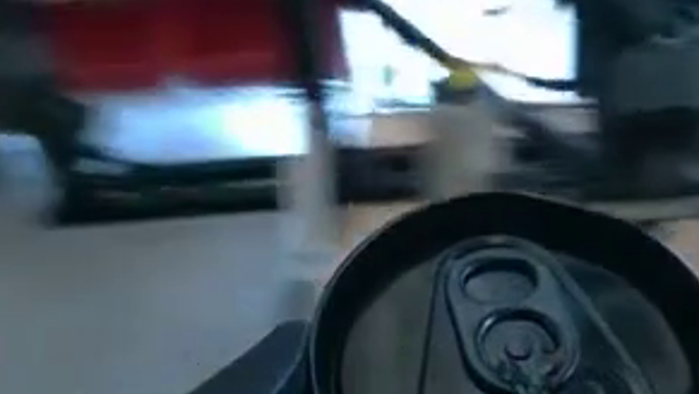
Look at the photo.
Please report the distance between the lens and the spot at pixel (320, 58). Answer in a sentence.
Relative to the camera, the spot at pixel (320, 58) sits at a depth of 64.1cm.
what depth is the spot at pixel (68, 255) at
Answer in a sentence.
The spot at pixel (68, 255) has a depth from the camera of 195.5cm.
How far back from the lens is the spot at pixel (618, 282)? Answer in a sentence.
The spot at pixel (618, 282) lies at roughly 10.5cm from the camera.
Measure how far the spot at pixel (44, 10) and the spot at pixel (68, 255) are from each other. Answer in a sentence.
The straight-line distance between the spot at pixel (44, 10) and the spot at pixel (68, 255) is 91.9cm.
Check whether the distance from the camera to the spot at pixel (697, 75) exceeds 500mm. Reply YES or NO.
NO
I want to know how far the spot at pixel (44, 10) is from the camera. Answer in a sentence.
The depth of the spot at pixel (44, 10) is 249.1cm.
